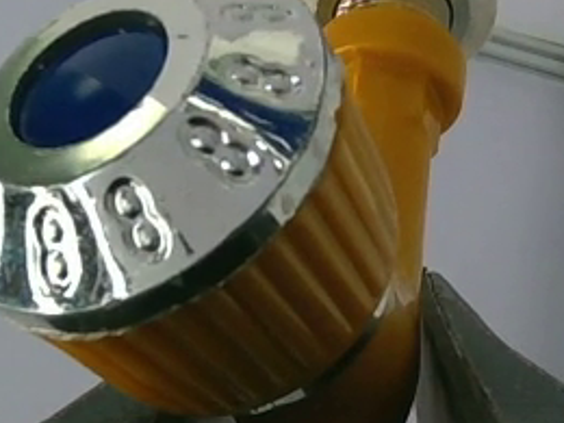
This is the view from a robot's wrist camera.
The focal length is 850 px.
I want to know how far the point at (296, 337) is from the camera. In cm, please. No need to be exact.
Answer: About 9 cm from the camera.
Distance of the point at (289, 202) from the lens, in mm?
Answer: It's 82 mm away.
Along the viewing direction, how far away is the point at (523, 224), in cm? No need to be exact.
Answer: Around 90 cm.
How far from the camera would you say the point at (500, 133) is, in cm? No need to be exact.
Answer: Depth: 92 cm.
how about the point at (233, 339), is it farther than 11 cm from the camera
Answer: nope
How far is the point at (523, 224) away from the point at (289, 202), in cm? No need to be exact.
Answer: I'd say 86 cm.
